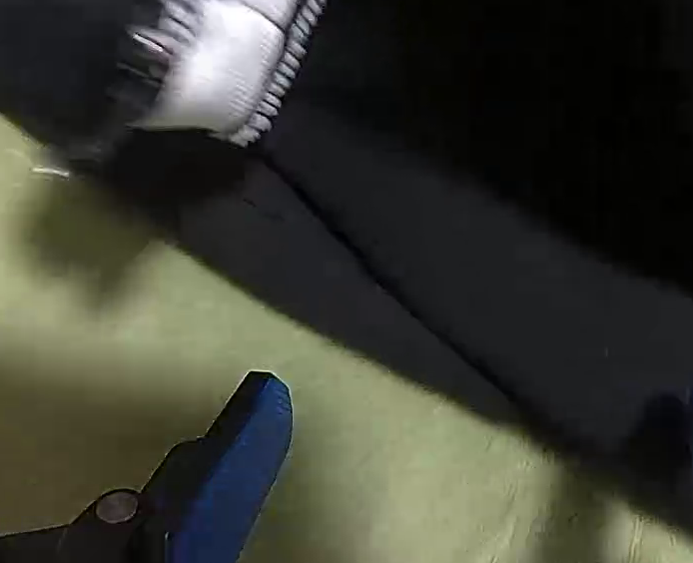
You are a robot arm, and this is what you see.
How far from the camera would you say the point at (161,259) is? Tell me briefly.
Looks like 0.141m.
Distance of the point at (61,367) relative to the point at (346,62)? Tell me briefly.
Roughly 0.098m in a straight line.
Find the distance between the point at (317,84) and the camera. Answer in a sentence.
It's about 0.146m away.
Let me know the depth of the point at (334,256). Answer in a sentence.
Its depth is about 0.142m.
Find the depth of the point at (346,62). Tell me briefly.
Close to 0.144m.
What's the camera depth reading for the point at (61,367)? Tell me briefly.
Somewhere near 0.127m.
